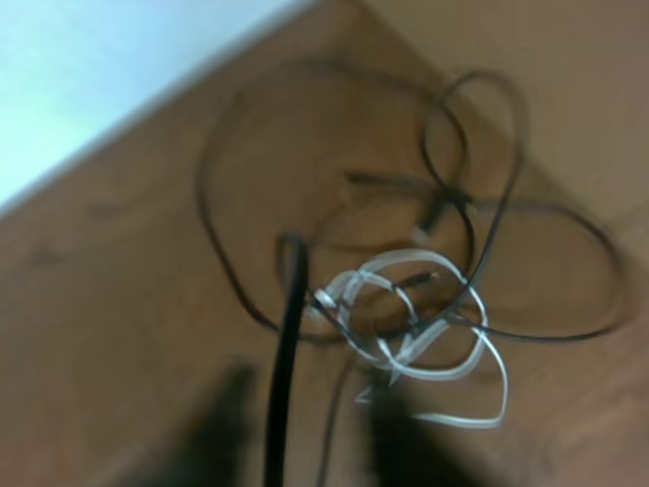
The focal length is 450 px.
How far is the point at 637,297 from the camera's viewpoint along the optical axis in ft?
1.376

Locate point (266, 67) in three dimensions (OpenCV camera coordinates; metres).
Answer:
(-0.067, -0.203, 0.514)

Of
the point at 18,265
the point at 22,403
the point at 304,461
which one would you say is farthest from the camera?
the point at 18,265

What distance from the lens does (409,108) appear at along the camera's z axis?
48.8 centimetres

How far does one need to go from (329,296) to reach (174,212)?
187mm

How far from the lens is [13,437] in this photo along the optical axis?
0.412 metres

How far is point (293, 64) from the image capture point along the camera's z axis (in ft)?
1.685

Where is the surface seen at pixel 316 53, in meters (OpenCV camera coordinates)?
(-0.009, -0.218, 0.516)

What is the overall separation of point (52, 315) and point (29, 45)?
0.258 m

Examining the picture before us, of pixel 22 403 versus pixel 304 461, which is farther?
pixel 22 403

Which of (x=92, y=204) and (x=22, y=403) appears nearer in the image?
(x=22, y=403)

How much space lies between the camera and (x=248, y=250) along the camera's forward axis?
1.485 ft

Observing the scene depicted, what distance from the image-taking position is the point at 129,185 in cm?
48.1

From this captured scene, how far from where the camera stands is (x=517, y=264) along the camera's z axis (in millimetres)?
434

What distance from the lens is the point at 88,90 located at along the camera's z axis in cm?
44.1

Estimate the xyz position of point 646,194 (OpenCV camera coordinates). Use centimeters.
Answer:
(26.0, -3.9, 37.8)

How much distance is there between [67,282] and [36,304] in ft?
0.126

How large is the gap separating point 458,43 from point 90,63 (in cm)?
36.0

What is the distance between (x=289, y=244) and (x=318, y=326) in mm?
87

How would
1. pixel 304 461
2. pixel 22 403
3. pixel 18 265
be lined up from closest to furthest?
pixel 304 461 → pixel 22 403 → pixel 18 265

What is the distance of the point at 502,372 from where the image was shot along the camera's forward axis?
0.407 m

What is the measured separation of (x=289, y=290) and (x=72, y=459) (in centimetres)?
25.7

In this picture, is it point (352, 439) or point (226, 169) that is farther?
point (226, 169)
